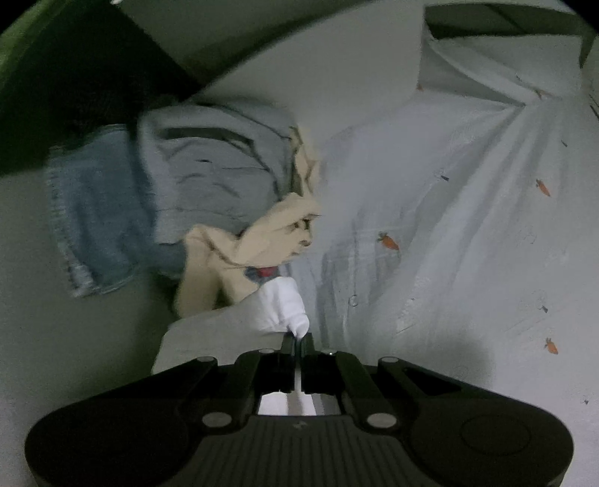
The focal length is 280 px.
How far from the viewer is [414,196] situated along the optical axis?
670mm

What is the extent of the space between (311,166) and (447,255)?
39.1cm

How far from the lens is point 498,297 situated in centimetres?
56.3

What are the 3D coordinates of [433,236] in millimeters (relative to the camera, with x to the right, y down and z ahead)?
(329, -68, 630)

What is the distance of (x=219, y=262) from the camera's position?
416 millimetres

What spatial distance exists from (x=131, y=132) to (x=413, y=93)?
0.73m

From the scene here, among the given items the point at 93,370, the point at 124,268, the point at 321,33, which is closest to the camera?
the point at 93,370

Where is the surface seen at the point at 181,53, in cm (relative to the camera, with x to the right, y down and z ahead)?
(-22.0, -38.9, 37.2)

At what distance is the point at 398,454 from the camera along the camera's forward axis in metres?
0.04

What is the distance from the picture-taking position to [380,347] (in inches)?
25.62

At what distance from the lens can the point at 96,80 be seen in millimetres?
249

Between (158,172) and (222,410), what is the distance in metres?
0.30

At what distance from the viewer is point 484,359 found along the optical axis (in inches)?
21.69

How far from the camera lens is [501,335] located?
0.55 meters

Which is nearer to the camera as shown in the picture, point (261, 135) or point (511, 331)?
point (261, 135)

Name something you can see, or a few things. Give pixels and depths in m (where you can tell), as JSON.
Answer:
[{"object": "white shirt", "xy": [273, 307]}, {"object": "bed", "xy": [75, 337], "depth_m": 0.200}]

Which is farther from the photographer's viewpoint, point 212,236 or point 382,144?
point 382,144

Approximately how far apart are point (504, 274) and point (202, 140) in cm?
71.8
